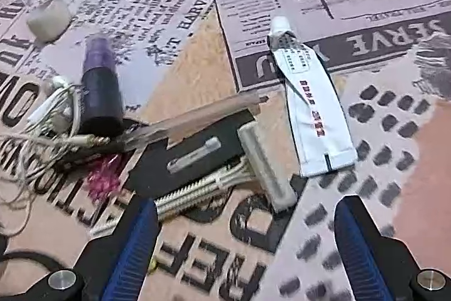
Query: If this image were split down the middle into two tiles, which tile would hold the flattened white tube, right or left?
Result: right
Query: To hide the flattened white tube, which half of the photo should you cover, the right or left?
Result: right
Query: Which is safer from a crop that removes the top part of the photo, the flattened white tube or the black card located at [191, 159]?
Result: the black card
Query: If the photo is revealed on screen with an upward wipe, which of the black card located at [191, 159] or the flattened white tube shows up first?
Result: the black card
